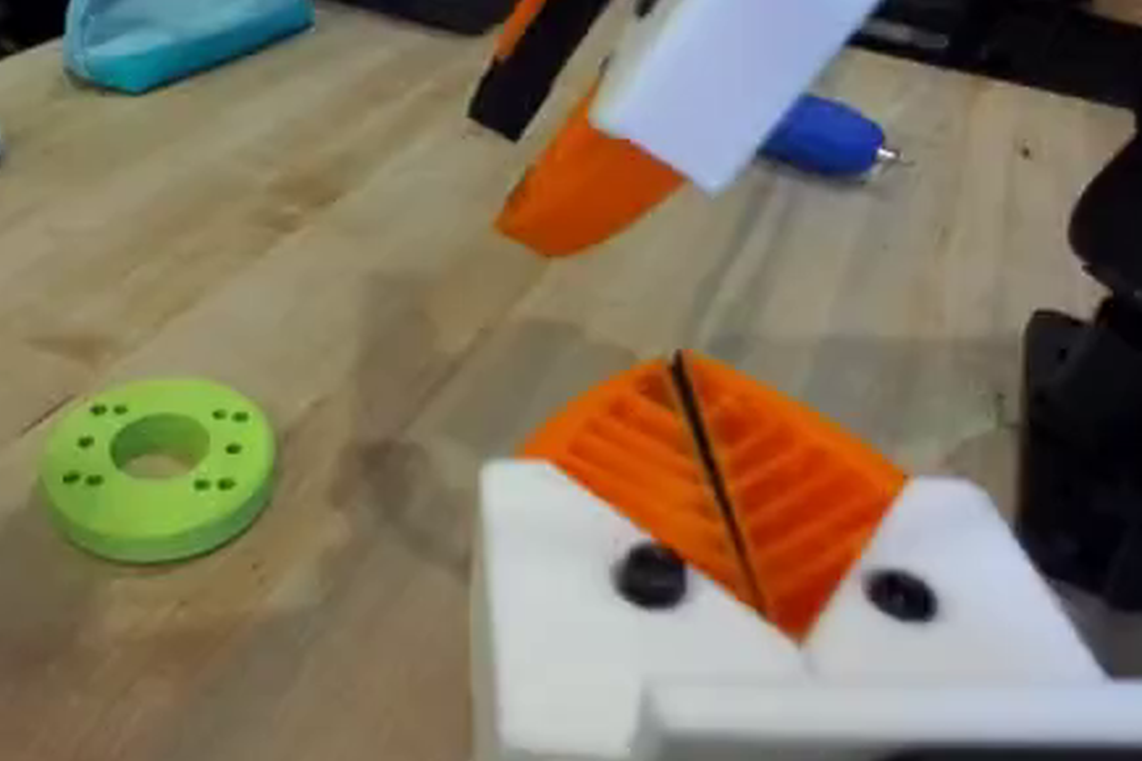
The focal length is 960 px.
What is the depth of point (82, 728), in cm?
30.0
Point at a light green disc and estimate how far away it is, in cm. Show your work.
Location: (140, 518)
Opposite edges: (43, 469), (271, 469)
Apparent size = 271 - 43 = 228 px
Physical size ≈ 8.5 cm
Depth = focal length * physical size / apparent size = 960 * 8.5 / 228 = 35.8 cm
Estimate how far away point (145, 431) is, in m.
0.389
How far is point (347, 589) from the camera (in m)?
0.349
